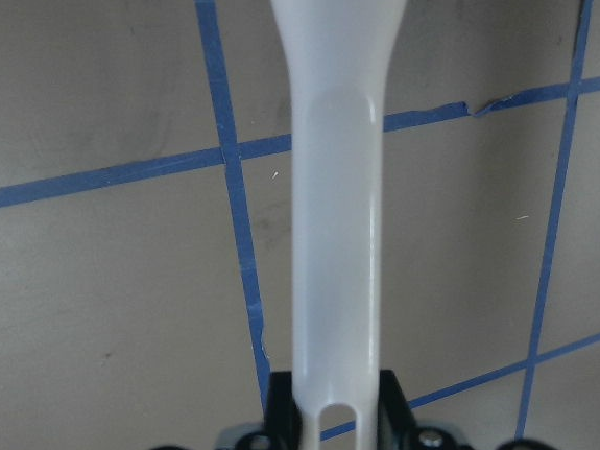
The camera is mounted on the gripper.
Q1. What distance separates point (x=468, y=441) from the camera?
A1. 0.449 m

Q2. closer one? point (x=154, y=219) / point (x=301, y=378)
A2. point (x=301, y=378)

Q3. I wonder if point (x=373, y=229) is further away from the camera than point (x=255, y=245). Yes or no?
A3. no

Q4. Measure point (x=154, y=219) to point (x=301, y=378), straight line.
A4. 0.165 m

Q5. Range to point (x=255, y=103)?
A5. 0.263 m

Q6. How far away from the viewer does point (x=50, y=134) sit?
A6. 0.236 m

